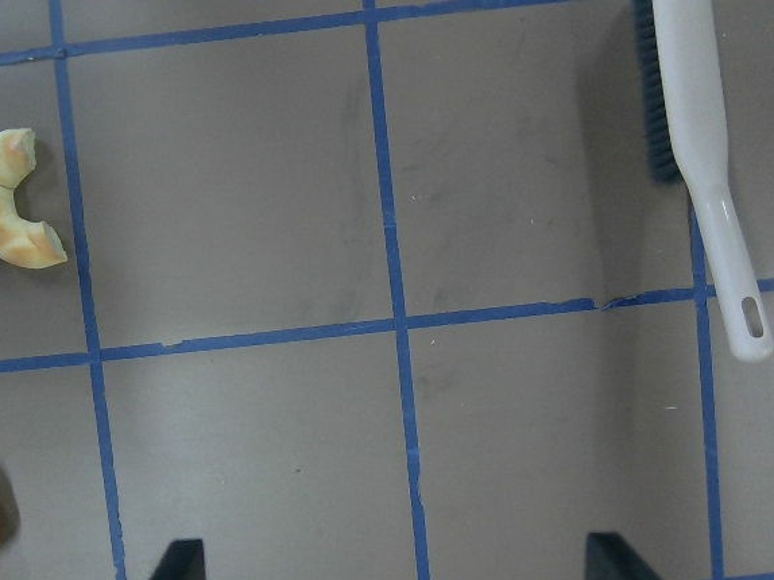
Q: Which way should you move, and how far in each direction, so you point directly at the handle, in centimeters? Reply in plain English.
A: 25.1 cm right and 3.5 cm up to line up with the handle.
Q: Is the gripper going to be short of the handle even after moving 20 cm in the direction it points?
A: Yes
